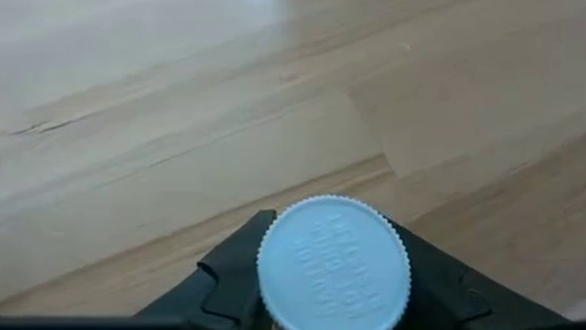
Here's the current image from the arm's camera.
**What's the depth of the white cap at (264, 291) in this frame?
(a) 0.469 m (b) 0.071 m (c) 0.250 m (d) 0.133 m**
b

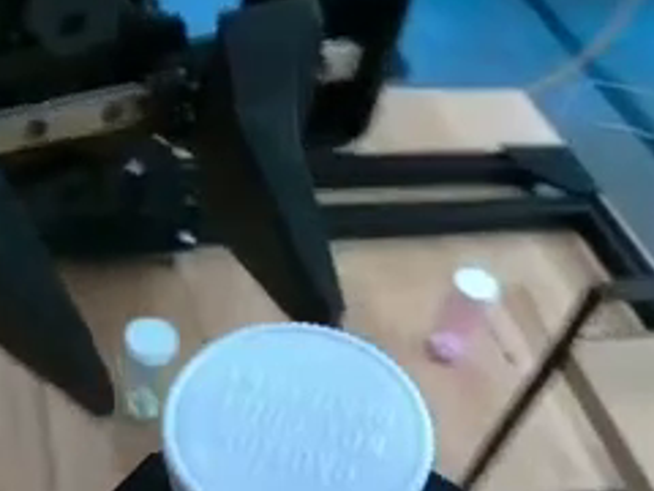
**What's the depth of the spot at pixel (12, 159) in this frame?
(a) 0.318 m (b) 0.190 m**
b

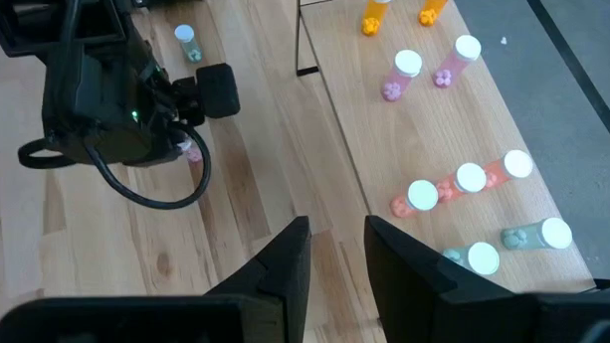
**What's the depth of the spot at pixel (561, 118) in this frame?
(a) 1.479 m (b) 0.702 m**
a

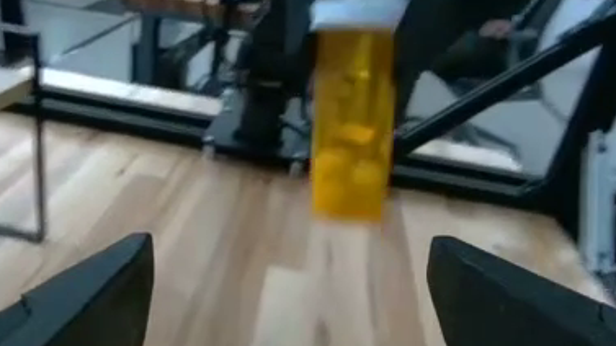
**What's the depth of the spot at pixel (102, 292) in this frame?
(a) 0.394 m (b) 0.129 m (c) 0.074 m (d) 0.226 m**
c

